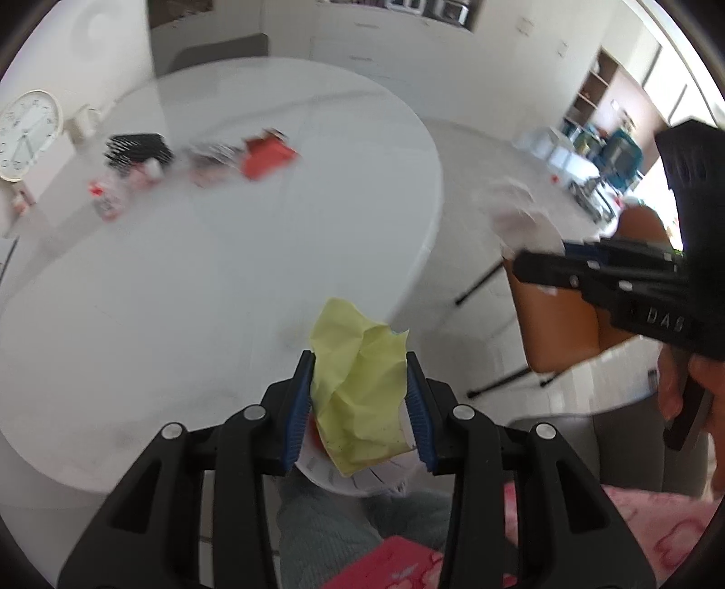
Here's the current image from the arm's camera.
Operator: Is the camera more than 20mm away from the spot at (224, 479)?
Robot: Yep.
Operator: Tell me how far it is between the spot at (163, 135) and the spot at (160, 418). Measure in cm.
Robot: It's about 53.6cm.
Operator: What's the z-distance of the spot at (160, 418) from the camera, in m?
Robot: Close to 0.195m.
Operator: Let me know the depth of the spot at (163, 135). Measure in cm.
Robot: The depth is 40.0cm.
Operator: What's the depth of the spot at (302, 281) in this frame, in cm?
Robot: About 28.6cm from the camera.
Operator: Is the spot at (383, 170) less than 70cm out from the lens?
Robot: Yep.
